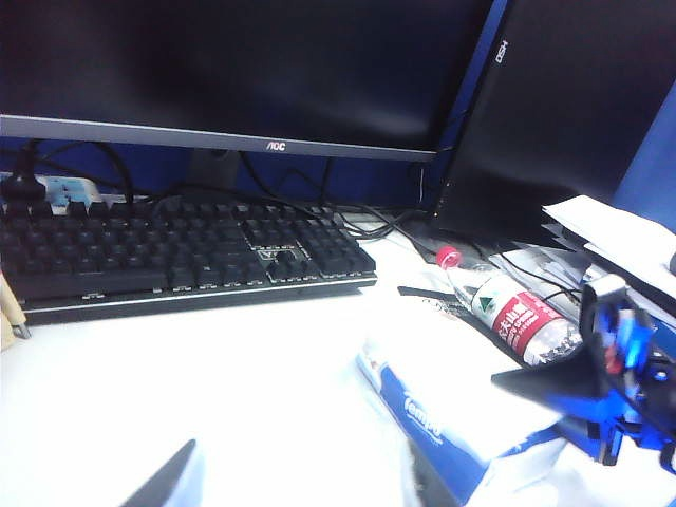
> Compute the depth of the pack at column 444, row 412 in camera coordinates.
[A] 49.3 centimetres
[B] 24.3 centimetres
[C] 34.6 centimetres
C
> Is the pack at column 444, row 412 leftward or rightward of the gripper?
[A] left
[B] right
B
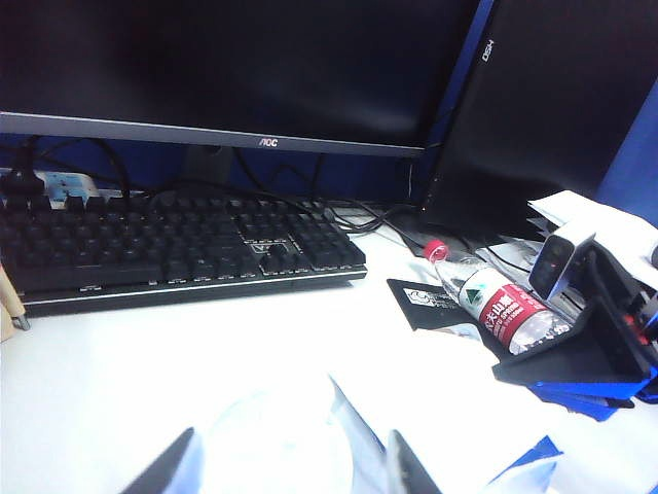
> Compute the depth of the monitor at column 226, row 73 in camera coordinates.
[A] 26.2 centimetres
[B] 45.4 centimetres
B
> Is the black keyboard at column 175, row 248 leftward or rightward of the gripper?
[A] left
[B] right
A
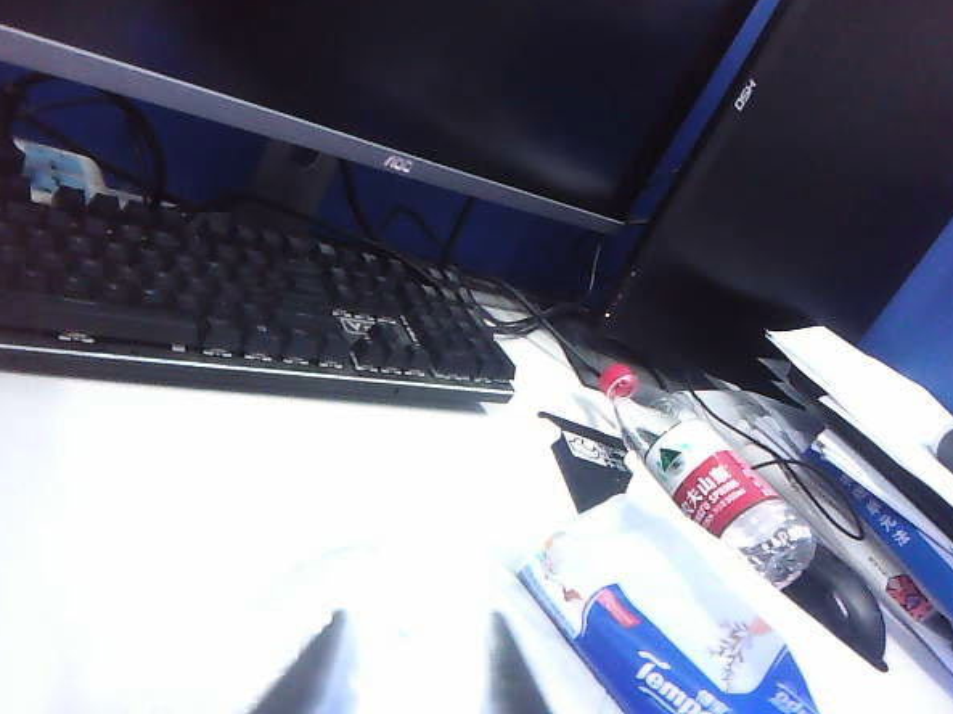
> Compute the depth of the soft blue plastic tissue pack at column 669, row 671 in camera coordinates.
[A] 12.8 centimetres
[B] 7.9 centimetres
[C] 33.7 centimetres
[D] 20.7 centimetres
C
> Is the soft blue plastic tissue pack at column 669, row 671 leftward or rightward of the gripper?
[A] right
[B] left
A
